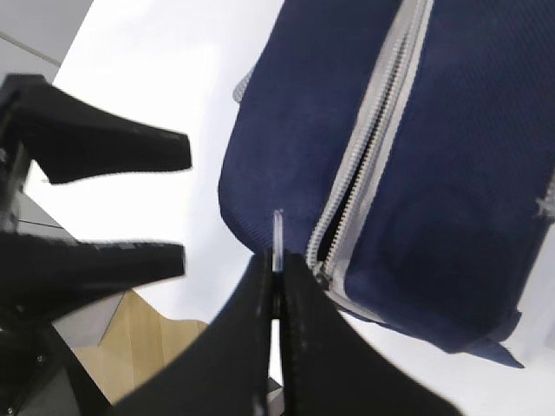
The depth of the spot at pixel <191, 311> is 44 cm.
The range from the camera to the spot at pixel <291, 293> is 9 cm.
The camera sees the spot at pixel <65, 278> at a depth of 15 cm.
